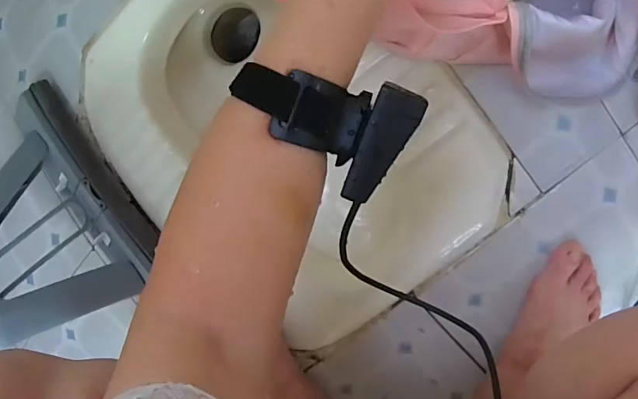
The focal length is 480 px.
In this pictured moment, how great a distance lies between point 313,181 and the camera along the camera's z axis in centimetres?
25.5

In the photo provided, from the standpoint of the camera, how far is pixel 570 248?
1.562 feet

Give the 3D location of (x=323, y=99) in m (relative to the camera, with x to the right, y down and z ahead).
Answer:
(0.001, -0.051, 0.245)

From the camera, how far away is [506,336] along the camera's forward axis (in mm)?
507

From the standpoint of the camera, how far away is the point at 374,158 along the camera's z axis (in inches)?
10.69

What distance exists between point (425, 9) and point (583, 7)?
0.197 metres

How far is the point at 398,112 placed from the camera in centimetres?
26.4

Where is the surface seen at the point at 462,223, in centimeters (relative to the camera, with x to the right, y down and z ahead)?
(15.5, 2.7, 50.5)

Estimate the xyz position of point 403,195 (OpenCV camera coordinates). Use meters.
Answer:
(0.091, -0.004, 0.511)

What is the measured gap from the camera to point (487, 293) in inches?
20.14

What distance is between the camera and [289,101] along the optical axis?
0.787 ft

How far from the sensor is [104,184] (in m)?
0.534

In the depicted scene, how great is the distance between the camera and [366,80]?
484 millimetres
